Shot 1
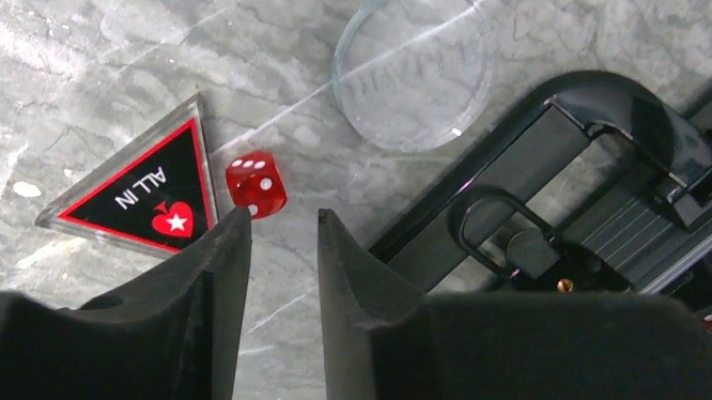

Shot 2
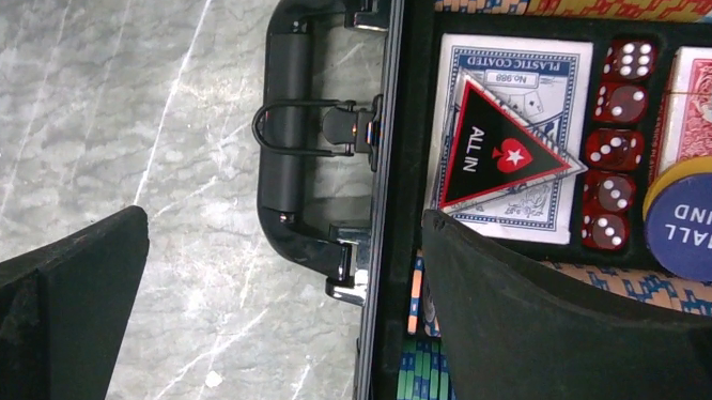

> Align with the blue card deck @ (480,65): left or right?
right
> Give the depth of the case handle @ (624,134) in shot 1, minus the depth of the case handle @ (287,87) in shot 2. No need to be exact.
-0.07 m
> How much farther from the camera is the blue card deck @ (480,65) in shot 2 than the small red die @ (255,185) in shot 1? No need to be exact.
0.04 m
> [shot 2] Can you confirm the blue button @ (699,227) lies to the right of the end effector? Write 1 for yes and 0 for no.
1
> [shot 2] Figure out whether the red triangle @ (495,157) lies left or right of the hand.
right
